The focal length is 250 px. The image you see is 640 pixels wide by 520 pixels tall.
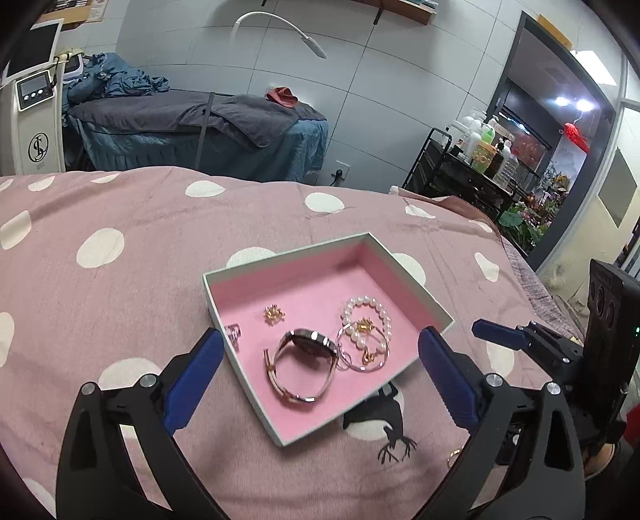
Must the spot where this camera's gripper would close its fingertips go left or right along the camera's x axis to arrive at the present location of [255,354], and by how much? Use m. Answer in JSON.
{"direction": "left", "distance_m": 0.056}

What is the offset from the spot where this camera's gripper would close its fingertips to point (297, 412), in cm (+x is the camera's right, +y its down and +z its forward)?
(-1.8, 8.9, 3.9)

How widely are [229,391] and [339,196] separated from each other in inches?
14.80

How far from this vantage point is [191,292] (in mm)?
219

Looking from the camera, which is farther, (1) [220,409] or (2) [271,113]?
(2) [271,113]

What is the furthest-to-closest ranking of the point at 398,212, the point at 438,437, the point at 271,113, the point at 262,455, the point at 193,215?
1. the point at 271,113
2. the point at 398,212
3. the point at 193,215
4. the point at 438,437
5. the point at 262,455

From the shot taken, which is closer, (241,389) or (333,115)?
(241,389)

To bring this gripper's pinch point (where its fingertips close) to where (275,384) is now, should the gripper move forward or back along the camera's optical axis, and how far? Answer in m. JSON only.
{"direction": "forward", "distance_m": 0.042}

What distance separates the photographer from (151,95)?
94.5cm

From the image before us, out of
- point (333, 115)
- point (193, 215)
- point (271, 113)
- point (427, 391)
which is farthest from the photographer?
point (333, 115)

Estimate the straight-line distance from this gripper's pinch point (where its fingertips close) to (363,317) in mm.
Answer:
141

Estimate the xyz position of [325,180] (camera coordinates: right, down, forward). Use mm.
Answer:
(36, -474, 1440)

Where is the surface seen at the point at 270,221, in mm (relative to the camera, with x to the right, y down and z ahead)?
(-68, -51, 336)

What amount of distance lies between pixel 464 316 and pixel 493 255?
0.232m

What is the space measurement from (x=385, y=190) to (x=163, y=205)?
4.211 ft

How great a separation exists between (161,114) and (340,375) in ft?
3.356

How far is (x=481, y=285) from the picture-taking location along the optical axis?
0.338 m

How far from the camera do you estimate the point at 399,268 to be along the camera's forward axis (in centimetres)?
26.6

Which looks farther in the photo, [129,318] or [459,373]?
[129,318]

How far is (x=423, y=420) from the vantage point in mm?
178

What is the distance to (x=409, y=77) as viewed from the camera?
3.156ft

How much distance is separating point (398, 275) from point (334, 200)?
211 millimetres

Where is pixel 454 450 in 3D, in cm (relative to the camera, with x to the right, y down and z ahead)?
(12.7, 18.1, 15.2)

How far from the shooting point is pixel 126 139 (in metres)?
0.732

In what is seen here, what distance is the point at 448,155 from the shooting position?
0.744 m

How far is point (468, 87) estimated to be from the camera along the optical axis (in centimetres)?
88.6

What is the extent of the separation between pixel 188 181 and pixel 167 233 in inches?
5.54
